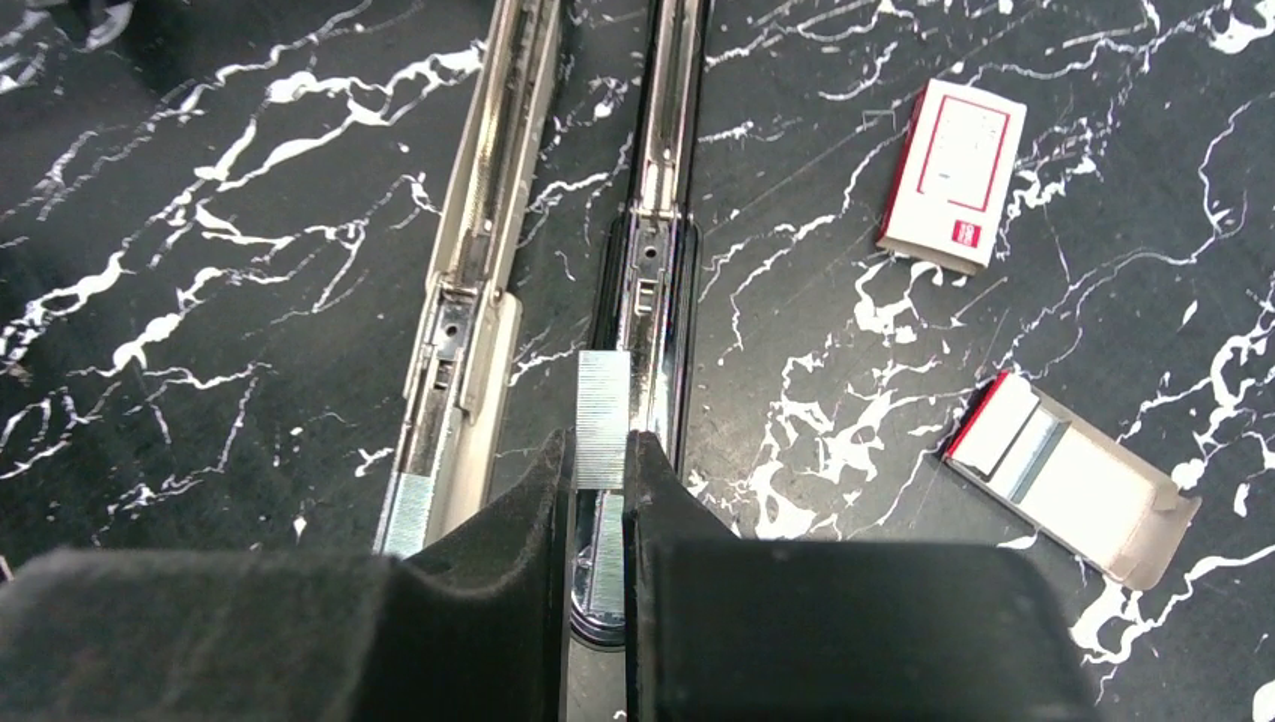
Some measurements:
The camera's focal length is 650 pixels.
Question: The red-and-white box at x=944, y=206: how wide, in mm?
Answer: It's about 40 millimetres across.

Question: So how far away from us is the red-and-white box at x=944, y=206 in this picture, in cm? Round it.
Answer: 24 centimetres or so.

